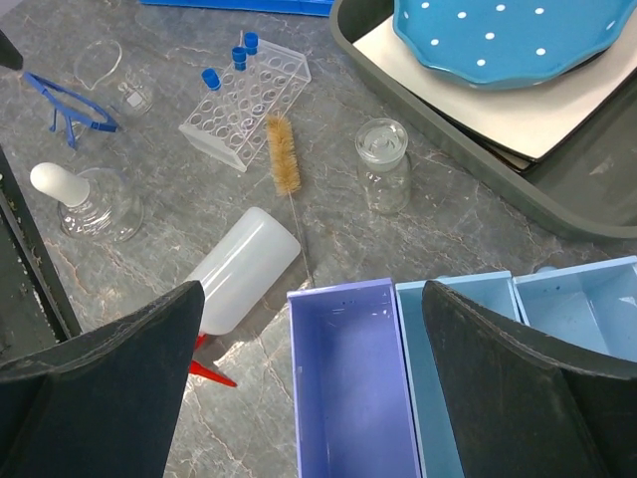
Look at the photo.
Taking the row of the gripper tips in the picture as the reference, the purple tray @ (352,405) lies below it.
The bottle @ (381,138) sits 28.6 cm from the camera.
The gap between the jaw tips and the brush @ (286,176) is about 24.0 cm.
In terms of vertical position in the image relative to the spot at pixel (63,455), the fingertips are further up.
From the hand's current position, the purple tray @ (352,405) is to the right.
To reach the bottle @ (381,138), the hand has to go right.
